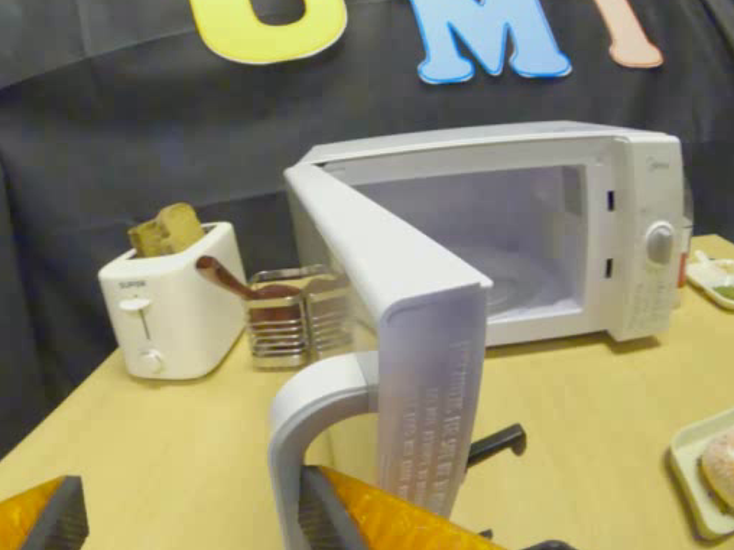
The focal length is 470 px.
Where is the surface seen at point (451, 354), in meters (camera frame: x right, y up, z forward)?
(0.025, -0.025, 0.129)

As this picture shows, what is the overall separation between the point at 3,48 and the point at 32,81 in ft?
0.437

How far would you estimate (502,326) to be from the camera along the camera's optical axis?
545 millimetres

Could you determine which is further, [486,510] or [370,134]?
[370,134]

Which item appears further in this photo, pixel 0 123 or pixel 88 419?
pixel 0 123

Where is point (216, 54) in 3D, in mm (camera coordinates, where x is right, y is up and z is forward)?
(-255, 494, 773)

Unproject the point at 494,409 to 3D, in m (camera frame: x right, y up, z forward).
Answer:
(0.142, -0.150, 0.450)

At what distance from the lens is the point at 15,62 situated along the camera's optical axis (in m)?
0.660

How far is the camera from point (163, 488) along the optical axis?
34.9 centimetres

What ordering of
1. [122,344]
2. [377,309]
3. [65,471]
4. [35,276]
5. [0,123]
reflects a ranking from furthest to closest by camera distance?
1. [35,276]
2. [0,123]
3. [122,344]
4. [65,471]
5. [377,309]

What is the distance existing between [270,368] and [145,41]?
749 millimetres

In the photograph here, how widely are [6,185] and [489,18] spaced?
1.132 metres

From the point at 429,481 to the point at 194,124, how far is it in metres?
0.837

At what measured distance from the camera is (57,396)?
2.763 feet

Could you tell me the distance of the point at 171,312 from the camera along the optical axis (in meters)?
0.506

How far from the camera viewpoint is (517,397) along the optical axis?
1.521 ft

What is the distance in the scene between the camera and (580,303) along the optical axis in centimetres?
53.3

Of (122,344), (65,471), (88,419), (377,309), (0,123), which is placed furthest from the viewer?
(0,123)

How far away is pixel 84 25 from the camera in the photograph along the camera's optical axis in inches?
27.22

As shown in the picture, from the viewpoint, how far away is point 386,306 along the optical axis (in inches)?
4.73

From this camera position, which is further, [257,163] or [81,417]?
[257,163]

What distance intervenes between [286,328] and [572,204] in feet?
1.291

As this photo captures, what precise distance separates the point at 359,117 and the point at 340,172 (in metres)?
0.471
